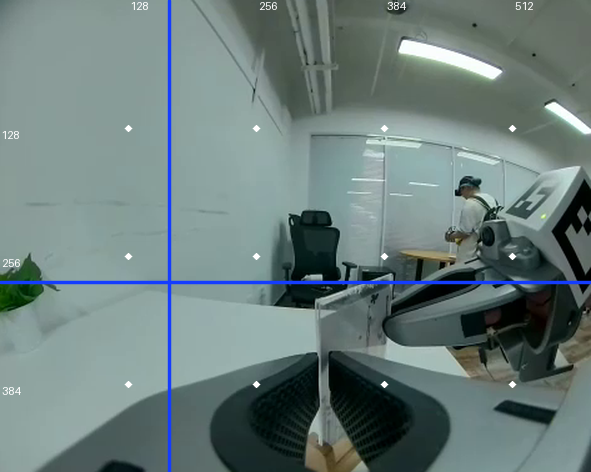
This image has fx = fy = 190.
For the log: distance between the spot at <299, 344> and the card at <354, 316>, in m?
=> around 0.29 m
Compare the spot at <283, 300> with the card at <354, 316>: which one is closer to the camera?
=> the card at <354, 316>
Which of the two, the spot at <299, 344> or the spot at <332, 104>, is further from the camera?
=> the spot at <332, 104>
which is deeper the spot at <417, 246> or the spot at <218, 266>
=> the spot at <417, 246>
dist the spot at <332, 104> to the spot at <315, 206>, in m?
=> around 1.38 m
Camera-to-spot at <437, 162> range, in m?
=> around 2.02 m
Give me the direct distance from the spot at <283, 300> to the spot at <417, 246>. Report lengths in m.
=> around 1.84 m
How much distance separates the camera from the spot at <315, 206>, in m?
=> around 2.37 m
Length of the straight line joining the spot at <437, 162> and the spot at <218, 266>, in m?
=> around 2.71 m
